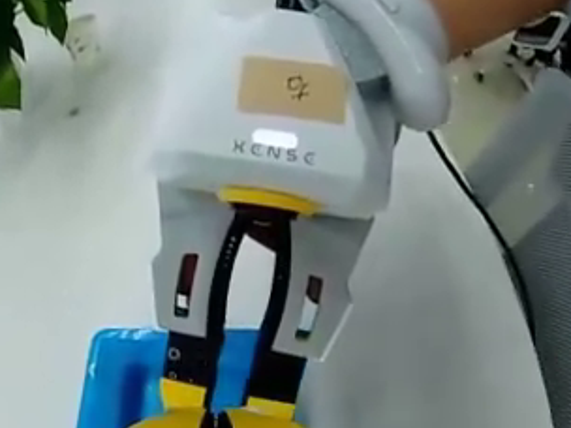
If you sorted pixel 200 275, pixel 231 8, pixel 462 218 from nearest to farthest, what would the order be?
pixel 200 275
pixel 462 218
pixel 231 8

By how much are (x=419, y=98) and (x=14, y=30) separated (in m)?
0.512

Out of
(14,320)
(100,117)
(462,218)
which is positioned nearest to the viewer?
(14,320)

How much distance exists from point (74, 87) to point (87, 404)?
528 mm

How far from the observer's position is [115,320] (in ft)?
0.965

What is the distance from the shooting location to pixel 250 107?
0.091m

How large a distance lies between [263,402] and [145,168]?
0.325m

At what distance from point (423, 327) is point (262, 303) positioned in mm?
133

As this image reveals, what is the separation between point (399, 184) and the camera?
0.400 m

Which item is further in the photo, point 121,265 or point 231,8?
point 231,8

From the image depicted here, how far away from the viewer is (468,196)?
39.2cm

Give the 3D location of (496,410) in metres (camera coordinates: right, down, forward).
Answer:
(0.169, 0.144, 0.248)

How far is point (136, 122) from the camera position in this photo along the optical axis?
18.68 inches

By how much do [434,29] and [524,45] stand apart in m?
2.533

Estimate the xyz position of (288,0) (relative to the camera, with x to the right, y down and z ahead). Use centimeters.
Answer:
(0.4, -7.3, 12.3)

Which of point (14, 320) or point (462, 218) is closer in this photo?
point (14, 320)

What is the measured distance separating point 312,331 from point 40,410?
233 millimetres

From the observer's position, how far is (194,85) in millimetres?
93

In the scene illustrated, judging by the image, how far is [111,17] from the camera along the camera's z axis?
0.768 m

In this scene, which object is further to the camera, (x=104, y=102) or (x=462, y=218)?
(x=104, y=102)

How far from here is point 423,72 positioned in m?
0.093

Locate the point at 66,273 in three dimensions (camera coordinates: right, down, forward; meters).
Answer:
(-0.199, 0.054, 0.322)

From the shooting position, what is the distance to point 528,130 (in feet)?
1.129
